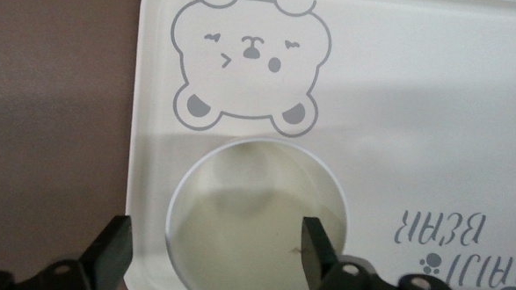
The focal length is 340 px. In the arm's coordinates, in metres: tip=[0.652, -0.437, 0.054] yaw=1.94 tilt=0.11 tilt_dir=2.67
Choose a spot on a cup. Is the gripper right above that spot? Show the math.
Cup: at (239, 206)
Spot straight below the gripper: (214, 206)
Error right in the image ~ 0.016 m
Error up in the image ~ -0.001 m
Image right, in the arm's axes = (cos(yaw), sin(yaw)) = (cos(1.94), sin(1.94)) = (-0.361, 0.933)
Image up, in the arm's axes = (-sin(yaw), cos(yaw)) = (-0.933, -0.361)
Move = error right * image right + error up * image up = 0.016 * (-0.361, 0.933) + (-0.001) * (-0.933, -0.361) = (-0.005, 0.015) m
Target = tip + move = (0.652, -0.437) + (-0.005, 0.015) = (0.647, -0.422) m
Distance to move = sqrt((-0.005)**2 + 0.015**2) = 0.016 m
Lined up (within 0.02 m)? 0.016 < 0.02, so yes
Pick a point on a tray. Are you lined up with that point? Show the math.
Tray: at (389, 83)
Spot straight below the gripper: (214, 206)
Error right in the image ~ 0.118 m
Error up in the image ~ 0.079 m
Image right, in the arm's axes = (cos(yaw), sin(yaw)) = (cos(1.94), sin(1.94)) = (-0.361, 0.933)
Image up, in the arm's axes = (-sin(yaw), cos(yaw)) = (-0.933, -0.361)
Move = error right * image right + error up * image up = 0.118 * (-0.361, 0.933) + 0.079 * (-0.933, -0.361) = (-0.116, 0.082) m
Target = tip + move = (0.652, -0.437) + (-0.116, 0.082) = (0.536, -0.355) m
Distance to move = sqrt((-0.116)**2 + 0.082**2) = 0.142 m
Lined up (within 0.02 m)? 0.142 >= 0.02, so no
